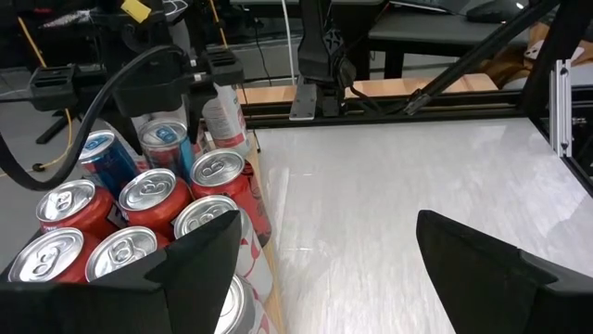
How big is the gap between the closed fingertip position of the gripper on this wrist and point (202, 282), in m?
0.050

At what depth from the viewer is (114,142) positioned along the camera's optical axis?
32.8 cm

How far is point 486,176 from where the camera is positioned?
0.457m

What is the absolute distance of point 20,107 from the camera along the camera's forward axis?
9.615 ft

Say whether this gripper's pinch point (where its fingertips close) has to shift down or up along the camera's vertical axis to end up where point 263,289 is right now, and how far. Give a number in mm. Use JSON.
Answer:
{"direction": "down", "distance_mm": 96}

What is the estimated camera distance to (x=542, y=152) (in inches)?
18.76

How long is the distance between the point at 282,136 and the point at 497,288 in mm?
536

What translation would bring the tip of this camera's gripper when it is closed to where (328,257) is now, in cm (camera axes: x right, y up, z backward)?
(2.8, -9.5, -28.3)

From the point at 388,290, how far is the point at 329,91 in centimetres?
36.0

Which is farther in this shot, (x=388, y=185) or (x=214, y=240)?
(x=388, y=185)

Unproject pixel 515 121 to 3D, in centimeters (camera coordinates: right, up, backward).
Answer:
(39.4, 9.0, -54.1)

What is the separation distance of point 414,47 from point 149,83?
2.260ft

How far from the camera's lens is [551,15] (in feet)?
1.673

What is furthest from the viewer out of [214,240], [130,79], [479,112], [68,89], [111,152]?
[479,112]

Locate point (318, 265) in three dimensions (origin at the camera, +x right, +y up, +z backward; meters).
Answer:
(0.024, -0.122, -0.385)

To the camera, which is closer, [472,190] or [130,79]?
[130,79]

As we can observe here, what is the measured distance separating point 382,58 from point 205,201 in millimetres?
742

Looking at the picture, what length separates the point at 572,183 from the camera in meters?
0.427

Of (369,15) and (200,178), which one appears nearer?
(200,178)

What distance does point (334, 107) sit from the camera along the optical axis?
0.578m

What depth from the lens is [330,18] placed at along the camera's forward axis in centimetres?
48.1

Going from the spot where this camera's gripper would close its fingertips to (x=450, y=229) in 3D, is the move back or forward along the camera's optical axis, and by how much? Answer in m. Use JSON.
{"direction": "back", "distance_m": 0.023}

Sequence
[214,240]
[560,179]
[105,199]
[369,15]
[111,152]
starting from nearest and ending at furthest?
[214,240]
[105,199]
[111,152]
[560,179]
[369,15]

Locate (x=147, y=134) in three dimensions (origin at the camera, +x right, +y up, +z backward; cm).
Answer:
(-16.1, 3.8, -31.7)

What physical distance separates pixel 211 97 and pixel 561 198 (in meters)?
0.481

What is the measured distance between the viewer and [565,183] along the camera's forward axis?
0.428 metres

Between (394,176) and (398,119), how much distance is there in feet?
0.489
